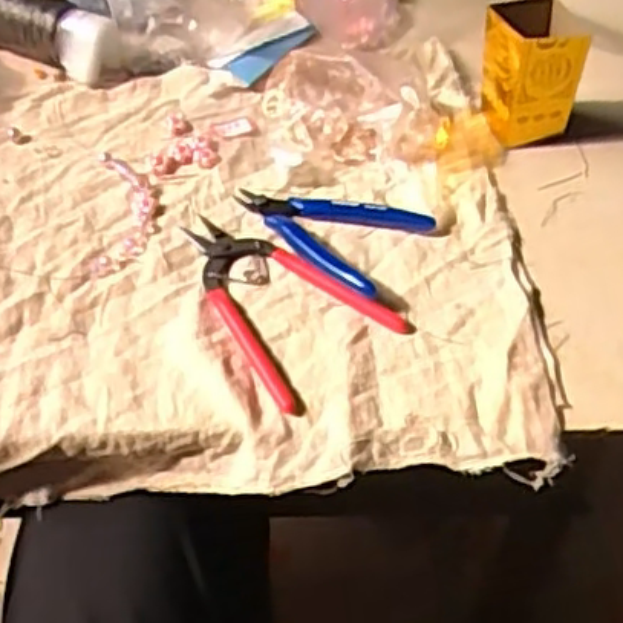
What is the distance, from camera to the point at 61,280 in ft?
1.75

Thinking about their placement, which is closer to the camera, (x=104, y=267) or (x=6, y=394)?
(x=6, y=394)

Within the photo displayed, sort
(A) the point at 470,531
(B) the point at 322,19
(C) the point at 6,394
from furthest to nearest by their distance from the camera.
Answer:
(A) the point at 470,531 → (B) the point at 322,19 → (C) the point at 6,394

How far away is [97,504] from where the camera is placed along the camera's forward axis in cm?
50.1

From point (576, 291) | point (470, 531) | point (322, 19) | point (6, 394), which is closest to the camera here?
point (6, 394)

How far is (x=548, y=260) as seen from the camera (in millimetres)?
552

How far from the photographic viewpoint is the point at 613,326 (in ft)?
1.70

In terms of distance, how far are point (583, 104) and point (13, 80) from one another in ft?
1.35

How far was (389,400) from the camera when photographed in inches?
19.05

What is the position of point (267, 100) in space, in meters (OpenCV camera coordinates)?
(-0.030, -0.146, 0.629)

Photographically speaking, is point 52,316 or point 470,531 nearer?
point 52,316

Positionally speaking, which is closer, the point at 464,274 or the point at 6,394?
the point at 6,394

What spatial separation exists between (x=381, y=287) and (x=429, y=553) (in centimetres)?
46.5

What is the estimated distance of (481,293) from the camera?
525 mm

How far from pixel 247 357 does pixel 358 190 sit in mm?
154

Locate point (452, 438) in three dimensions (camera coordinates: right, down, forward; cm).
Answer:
(7.4, 6.7, 46.8)

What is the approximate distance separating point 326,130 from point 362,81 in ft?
0.13

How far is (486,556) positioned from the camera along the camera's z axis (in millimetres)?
906

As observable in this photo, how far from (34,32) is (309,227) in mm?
257

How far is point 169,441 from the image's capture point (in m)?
0.48

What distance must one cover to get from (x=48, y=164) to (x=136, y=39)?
0.14m

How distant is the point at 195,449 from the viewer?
483 mm

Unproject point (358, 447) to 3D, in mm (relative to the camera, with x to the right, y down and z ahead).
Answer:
(25, 70, 462)
